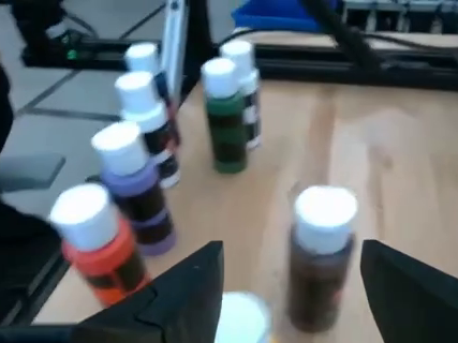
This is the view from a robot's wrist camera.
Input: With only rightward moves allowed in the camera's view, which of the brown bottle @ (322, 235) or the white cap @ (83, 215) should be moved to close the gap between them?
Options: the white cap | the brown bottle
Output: the white cap
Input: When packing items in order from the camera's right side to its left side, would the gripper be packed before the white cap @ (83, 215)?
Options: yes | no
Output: yes
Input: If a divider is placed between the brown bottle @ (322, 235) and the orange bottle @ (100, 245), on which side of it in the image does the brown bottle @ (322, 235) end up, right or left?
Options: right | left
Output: right
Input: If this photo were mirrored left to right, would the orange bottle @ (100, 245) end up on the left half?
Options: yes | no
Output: no
